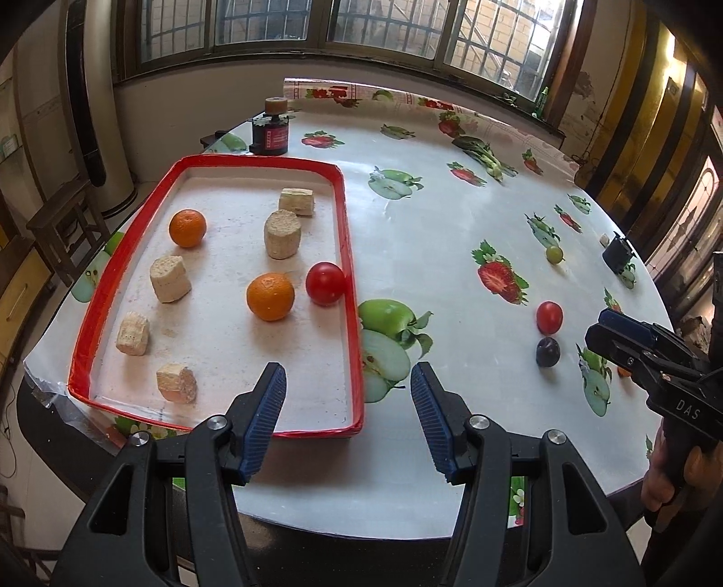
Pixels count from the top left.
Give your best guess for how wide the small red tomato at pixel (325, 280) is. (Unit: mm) approximately 30mm
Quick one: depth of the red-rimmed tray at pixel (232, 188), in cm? approximately 29.5cm
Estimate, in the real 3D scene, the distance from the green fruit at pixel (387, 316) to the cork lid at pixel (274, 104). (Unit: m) approximately 0.335m
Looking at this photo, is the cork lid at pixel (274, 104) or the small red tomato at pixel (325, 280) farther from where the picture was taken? the cork lid
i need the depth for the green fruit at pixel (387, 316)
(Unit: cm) approximately 22.6cm
